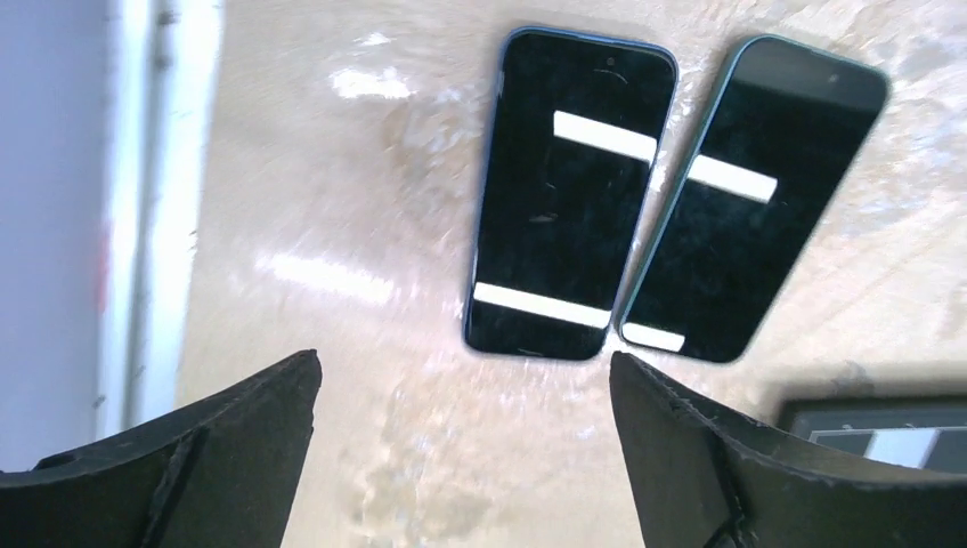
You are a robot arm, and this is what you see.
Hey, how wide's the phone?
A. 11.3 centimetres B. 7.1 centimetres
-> B. 7.1 centimetres
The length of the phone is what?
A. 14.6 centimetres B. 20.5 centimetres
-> A. 14.6 centimetres
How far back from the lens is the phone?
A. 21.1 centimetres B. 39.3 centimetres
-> A. 21.1 centimetres
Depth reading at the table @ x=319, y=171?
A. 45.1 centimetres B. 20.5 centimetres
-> B. 20.5 centimetres
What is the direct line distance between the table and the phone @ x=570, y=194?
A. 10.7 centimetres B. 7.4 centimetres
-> A. 10.7 centimetres
